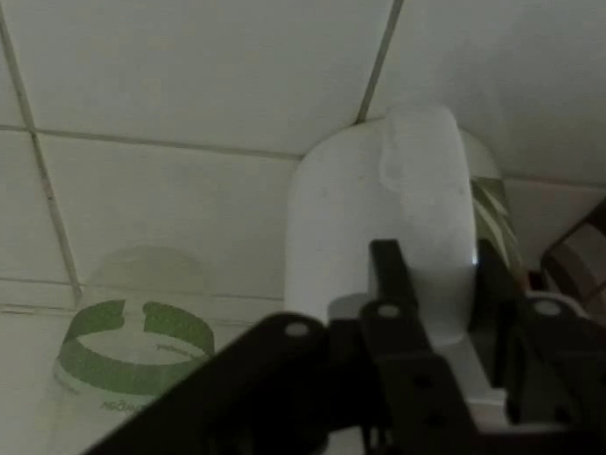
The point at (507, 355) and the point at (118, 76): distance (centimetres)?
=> 14.1
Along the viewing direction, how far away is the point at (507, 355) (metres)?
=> 0.133
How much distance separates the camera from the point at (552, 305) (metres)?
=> 0.128
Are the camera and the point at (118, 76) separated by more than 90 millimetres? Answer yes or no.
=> yes
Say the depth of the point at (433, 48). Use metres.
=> 0.192
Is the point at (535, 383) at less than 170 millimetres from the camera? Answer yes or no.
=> yes
